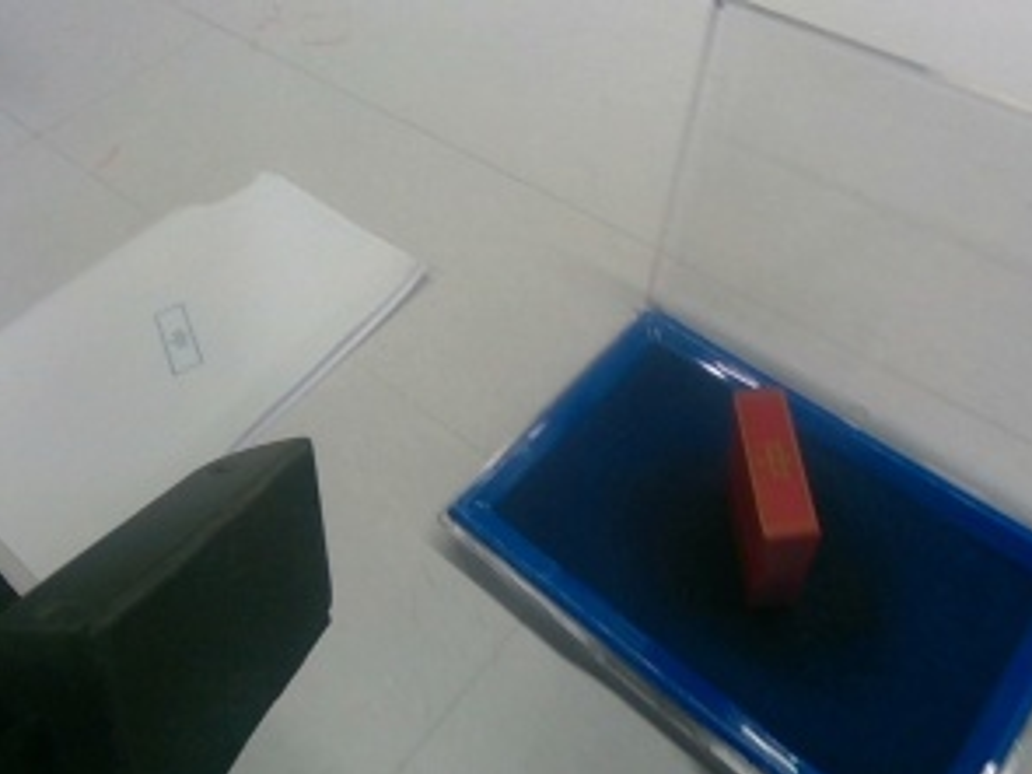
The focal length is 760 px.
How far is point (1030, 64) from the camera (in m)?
0.29
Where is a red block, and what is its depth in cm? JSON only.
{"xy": [778, 530], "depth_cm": 14.5}
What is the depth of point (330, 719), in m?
0.18
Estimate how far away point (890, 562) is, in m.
0.18
